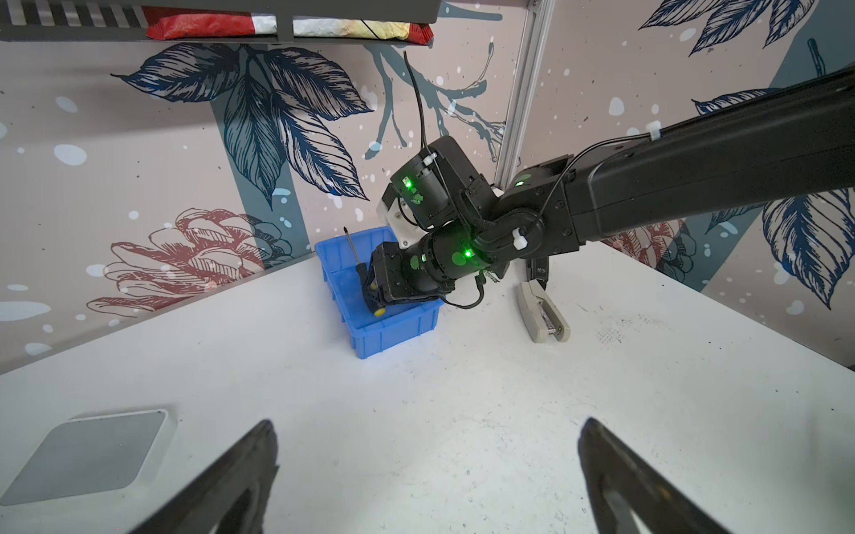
Measured only along the gripper's pointing direction, how far away from the fingertips is the blue bin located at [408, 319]?
Options: 17 cm | 26 cm
26 cm
Lateral offset, tool tip to the blue bin?
Options: left: 2 cm | right: 2 cm
left: 2 cm
